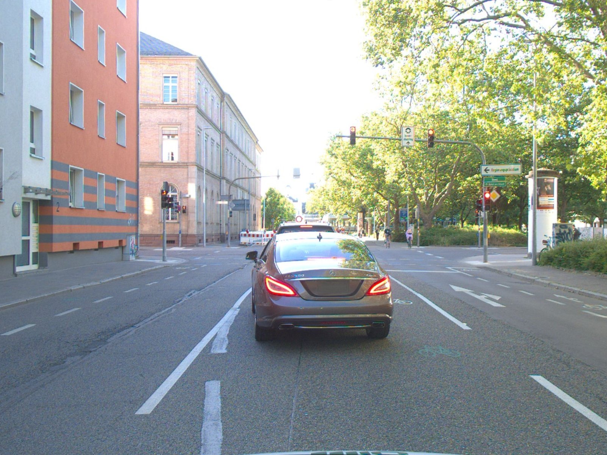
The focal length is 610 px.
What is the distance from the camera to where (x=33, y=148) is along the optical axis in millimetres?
19271

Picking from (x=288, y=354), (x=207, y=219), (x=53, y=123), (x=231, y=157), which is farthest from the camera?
(x=231, y=157)

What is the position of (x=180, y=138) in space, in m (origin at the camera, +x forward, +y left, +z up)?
(46.39, 9.26, 6.34)

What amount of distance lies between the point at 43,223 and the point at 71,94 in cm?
509

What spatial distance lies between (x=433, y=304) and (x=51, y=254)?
13.4 m

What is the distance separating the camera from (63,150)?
818 inches

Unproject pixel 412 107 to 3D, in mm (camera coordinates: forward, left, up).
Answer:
(51154, -9221, 9594)

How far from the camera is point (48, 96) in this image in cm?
1977

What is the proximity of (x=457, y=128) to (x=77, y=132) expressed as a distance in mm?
38110

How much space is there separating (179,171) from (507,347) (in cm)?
4065

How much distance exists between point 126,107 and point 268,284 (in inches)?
872

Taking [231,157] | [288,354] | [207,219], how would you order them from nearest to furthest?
[288,354] < [207,219] < [231,157]

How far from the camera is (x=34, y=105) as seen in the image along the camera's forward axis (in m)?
18.8

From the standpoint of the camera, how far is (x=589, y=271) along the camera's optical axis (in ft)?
64.5

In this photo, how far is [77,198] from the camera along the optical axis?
22635 millimetres

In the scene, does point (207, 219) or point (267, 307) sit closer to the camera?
point (267, 307)

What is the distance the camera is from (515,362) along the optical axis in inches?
278

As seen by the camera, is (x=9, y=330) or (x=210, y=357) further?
(x=9, y=330)

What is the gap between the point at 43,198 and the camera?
19379 millimetres

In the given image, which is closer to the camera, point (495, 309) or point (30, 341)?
point (30, 341)

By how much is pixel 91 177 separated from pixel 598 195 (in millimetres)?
18951

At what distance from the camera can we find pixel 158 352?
7.82 meters

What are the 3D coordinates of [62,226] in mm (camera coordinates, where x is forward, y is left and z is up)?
(20740, 8008, 36)
